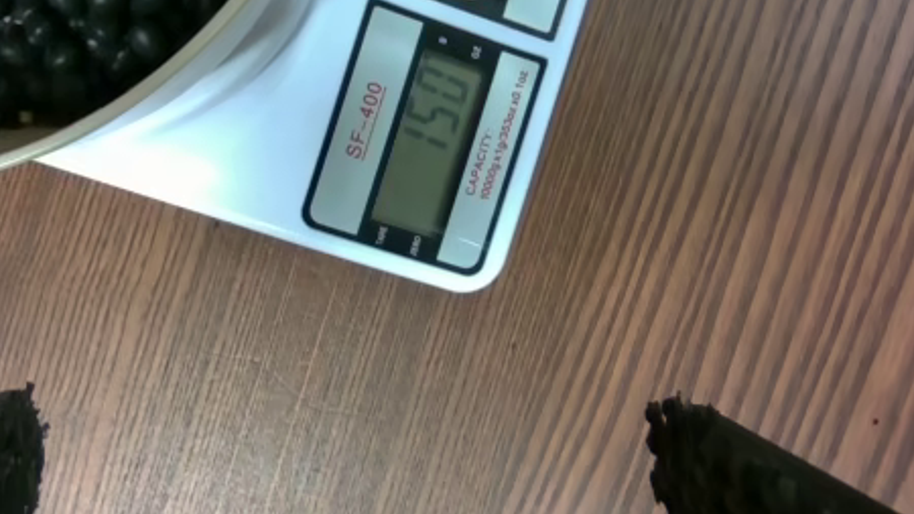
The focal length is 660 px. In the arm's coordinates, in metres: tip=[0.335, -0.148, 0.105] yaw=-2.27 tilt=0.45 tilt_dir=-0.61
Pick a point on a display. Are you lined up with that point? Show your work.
Display: pixel (427, 137)
Going straight down, the gripper lands at: (377, 303)
Offset right in the image ~ 0.016 m
Offset up in the image ~ 0.051 m
Image right, in the arm's axes = (cos(yaw), sin(yaw)) = (cos(-2.27), sin(-2.27)) = (-0.644, -0.765)
Image up, in the arm's axes = (-sin(yaw), cos(yaw)) = (0.765, -0.644)
Move = offset right * image right + offset up * image up = 0.016 * (-0.644, -0.765) + 0.051 * (0.765, -0.644) = (0.029, -0.045) m
New position = tip + move = (0.335, -0.148) + (0.029, -0.045) = (0.364, -0.193) m
Distance to move = sqrt(0.029**2 + (-0.045)**2) = 0.054 m
Lined up (within 0.02 m)? 0.054 >= 0.02, so no
